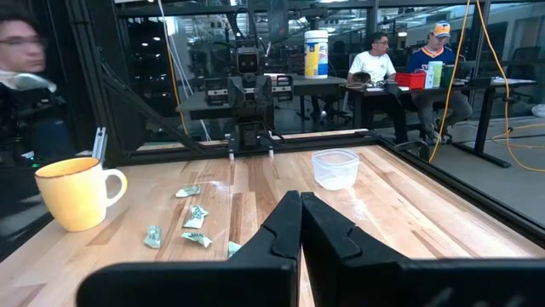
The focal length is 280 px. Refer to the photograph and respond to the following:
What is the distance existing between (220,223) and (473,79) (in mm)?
2935

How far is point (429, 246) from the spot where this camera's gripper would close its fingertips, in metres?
0.346

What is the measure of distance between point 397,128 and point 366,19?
1.523 m

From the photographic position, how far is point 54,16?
601 mm

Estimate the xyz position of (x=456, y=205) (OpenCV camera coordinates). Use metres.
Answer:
(0.307, 0.086, 0.468)

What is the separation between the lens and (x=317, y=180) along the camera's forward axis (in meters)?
0.575

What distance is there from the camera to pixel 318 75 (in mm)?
1251

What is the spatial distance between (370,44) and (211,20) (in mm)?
1826

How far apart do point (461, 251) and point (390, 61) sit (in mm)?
2736

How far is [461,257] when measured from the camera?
349 millimetres

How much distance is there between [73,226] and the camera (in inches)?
17.42

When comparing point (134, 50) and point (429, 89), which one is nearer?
point (429, 89)

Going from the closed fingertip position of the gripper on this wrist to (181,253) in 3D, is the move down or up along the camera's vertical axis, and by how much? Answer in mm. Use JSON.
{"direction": "down", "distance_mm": 120}

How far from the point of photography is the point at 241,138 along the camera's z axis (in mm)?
764

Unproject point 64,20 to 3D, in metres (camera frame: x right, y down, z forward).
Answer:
(-0.472, -0.297, 0.605)

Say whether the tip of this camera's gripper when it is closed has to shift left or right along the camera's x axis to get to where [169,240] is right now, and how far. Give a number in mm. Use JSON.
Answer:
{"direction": "left", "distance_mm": 174}

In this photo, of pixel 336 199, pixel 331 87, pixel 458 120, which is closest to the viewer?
pixel 336 199

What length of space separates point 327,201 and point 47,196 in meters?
0.452

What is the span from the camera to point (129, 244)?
412mm

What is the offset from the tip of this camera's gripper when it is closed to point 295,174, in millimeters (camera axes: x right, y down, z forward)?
(31, 26, 524)

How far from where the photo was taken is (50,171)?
0.442 metres

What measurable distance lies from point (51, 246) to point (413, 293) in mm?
539

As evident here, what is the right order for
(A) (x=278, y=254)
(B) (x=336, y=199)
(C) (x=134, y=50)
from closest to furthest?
(A) (x=278, y=254) → (B) (x=336, y=199) → (C) (x=134, y=50)

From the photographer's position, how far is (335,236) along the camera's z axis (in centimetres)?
6.9

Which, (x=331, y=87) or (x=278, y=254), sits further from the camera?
(x=331, y=87)

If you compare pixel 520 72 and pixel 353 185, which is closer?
pixel 353 185

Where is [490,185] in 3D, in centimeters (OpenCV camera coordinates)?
(175.0, 25.1, 224.4)
